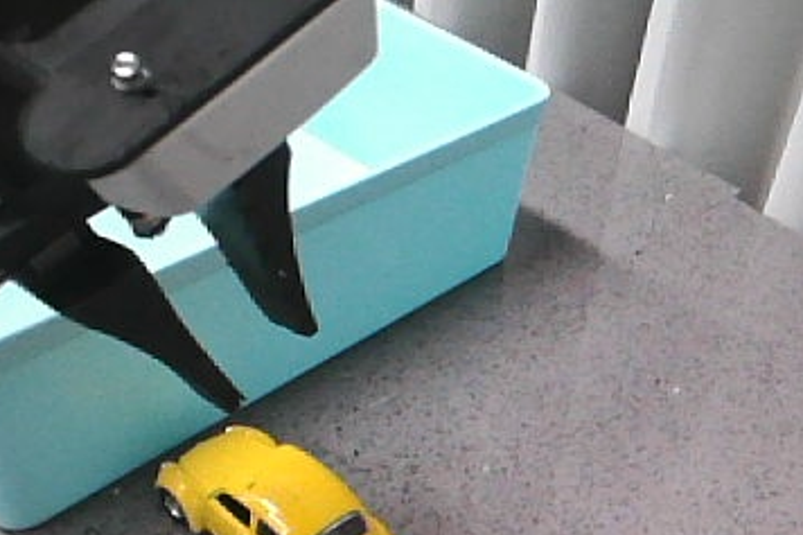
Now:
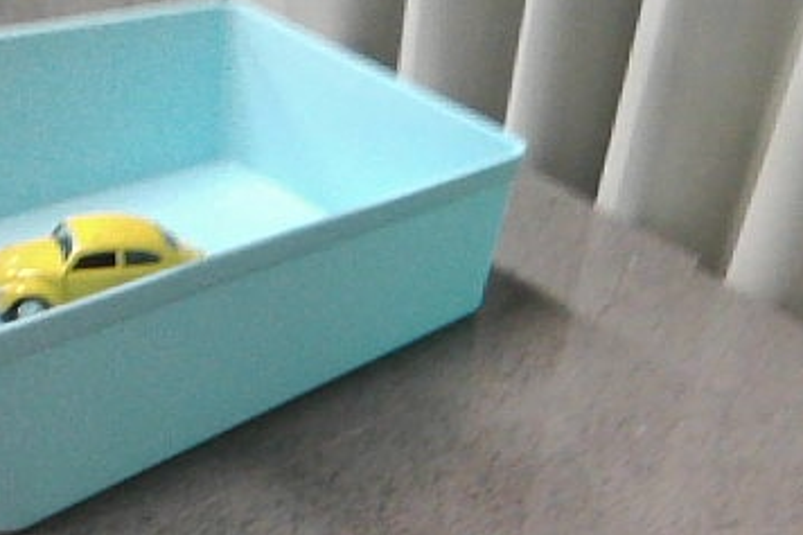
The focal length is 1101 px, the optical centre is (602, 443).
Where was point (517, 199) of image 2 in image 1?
[545, 133]
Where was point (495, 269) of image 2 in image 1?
[522, 211]
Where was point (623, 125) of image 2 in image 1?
[658, 47]
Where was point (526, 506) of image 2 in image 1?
[557, 481]
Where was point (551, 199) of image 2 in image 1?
[581, 132]
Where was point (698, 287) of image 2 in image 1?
[736, 225]
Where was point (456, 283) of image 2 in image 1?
[481, 235]
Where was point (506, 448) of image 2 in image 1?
[536, 415]
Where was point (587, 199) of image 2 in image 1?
[618, 131]
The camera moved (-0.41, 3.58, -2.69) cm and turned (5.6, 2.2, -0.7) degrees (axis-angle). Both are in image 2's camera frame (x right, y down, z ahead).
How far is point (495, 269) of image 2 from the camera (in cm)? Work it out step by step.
Same point in image 1: (522, 211)
Lens distortion: small
Corrected for the turn = (522, 211) rotated by (-5.6, -2.2, 0.7) degrees = (483, 320)
Disparity in y = 320 - 269 = 51 px
Pixels from centre = 320 - 443 = -123 px
Depth = (focal length · move down - pixels from centre · move ahead) / disparity = (1101 · 3.58 - (-123) · (-2.69)) / 51 = (3941.58 - 330.87) / 51 = 3610.71 / 51 = 70.8 cm
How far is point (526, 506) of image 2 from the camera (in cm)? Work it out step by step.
Same point in image 1: (557, 481)
Lens distortion: small
Corrected for the turn = (557, 481) rotated by (-5.6, -2.2, 0.7) degrees = (513, 589)
Disparity in y = 589 - 506 = 83 px
Pixels from centre = 589 - 443 = 146 px
Depth = (focal length · move down - pixels from centre · move ahead) / disparity = (1101 · 3.58 - 146 · (-2.69)) / 83 = (3941.58 - (-392.74)) / 83 = 4334.32 / 83 = 52.2 cm
